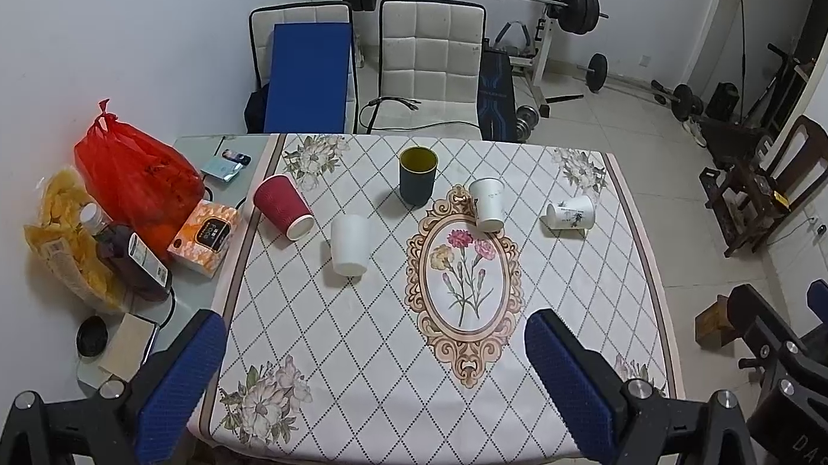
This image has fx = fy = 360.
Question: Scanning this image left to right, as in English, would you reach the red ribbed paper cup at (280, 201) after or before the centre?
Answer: Before.

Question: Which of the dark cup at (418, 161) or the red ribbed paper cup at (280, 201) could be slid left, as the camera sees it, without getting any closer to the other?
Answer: The red ribbed paper cup.

